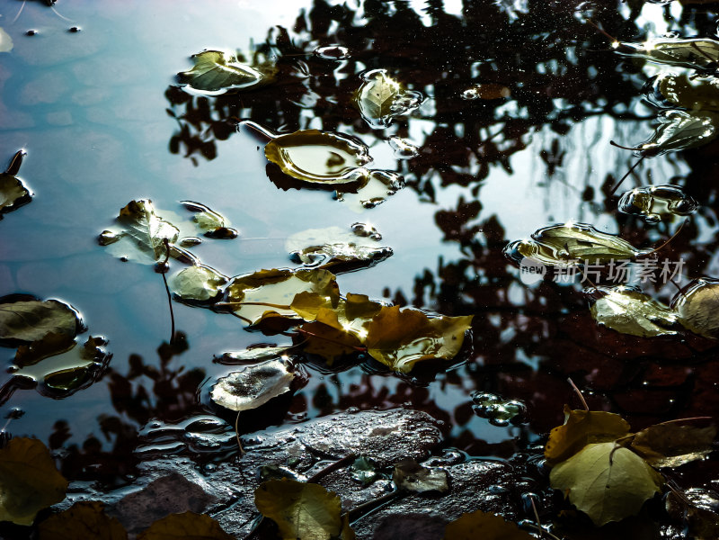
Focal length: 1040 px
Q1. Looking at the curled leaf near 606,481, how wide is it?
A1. 4.7 cm.

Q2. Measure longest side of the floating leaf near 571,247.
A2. 7.4 cm.

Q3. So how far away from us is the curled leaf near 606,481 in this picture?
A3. 44.0 cm.

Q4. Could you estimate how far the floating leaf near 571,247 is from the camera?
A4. 57.2 cm.

